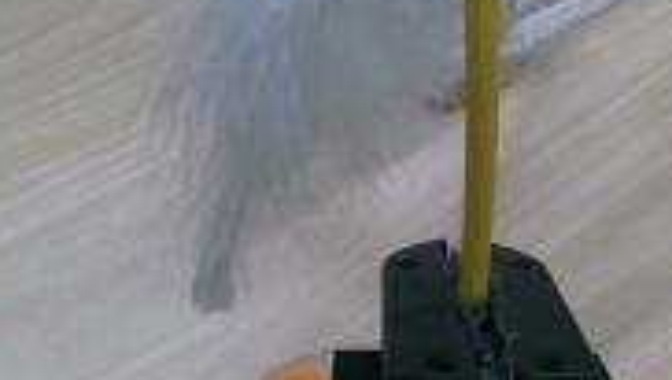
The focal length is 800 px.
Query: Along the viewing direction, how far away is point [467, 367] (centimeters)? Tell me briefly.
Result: The estimated depth of point [467, 367] from the camera is 8.6 centimeters.
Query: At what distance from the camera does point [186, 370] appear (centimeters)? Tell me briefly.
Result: From where the picture was taken, point [186, 370] is about 26.0 centimeters away.
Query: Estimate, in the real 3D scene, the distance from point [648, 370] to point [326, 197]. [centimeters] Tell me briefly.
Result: From point [648, 370] to point [326, 197] it is 12.8 centimeters.
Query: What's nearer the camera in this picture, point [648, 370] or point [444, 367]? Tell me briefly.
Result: Of point [648, 370] and point [444, 367], the lower depth value goes to point [444, 367].
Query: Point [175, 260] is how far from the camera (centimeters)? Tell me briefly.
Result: From the lens, point [175, 260] is about 28.0 centimeters away.
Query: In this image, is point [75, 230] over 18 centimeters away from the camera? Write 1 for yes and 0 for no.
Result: 1
